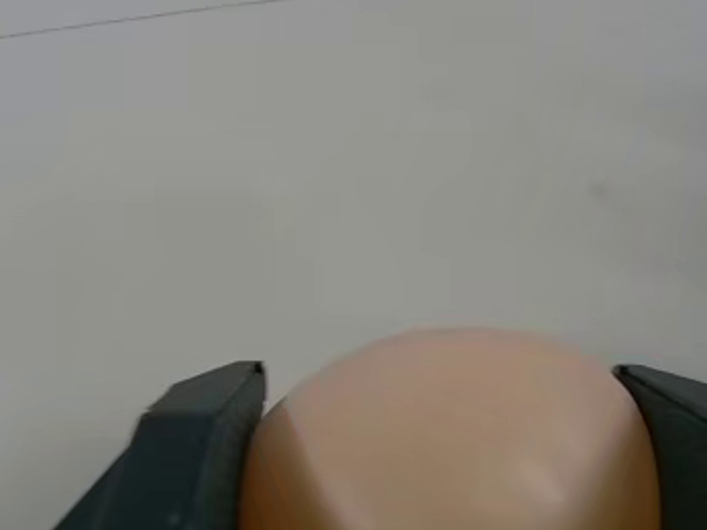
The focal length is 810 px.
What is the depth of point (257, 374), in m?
0.095
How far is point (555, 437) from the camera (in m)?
0.082
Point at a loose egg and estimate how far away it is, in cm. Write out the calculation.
Location: (447, 502)
Opposite edges: (241, 509), (659, 509)
Span in the image = 659 − 241 = 418 px
Real span ≈ 4.3 cm
Depth = focal length × real span / span in the image = 810 × 4.3 / 418 = 8.3 cm
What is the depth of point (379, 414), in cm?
8.3
